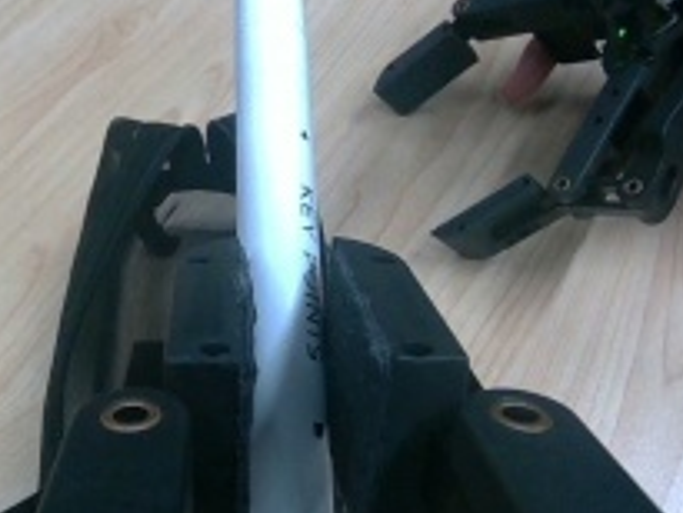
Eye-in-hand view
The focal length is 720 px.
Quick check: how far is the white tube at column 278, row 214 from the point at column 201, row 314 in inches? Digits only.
1.3
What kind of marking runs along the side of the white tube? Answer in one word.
Lettering
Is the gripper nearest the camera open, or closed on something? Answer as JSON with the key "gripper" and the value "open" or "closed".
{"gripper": "closed"}
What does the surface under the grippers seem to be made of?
It seems to be made of light wood or a wood-look material.
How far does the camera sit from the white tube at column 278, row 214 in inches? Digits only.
4.5
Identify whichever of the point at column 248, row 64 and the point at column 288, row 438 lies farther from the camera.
point at column 248, row 64
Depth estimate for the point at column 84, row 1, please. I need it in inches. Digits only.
14.4
